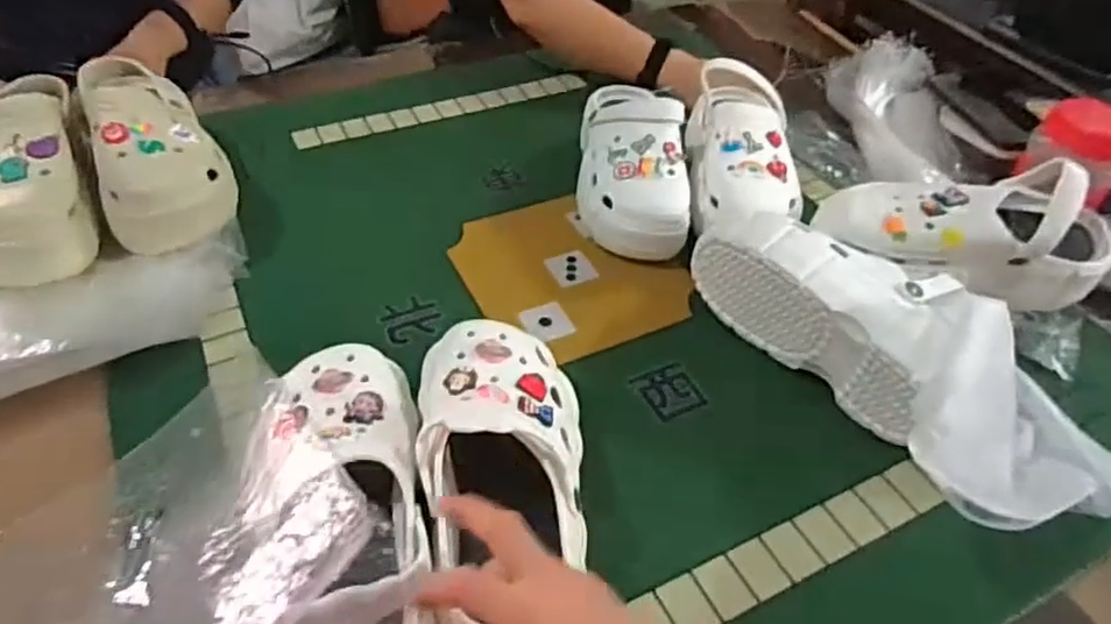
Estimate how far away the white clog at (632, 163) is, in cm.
80.4
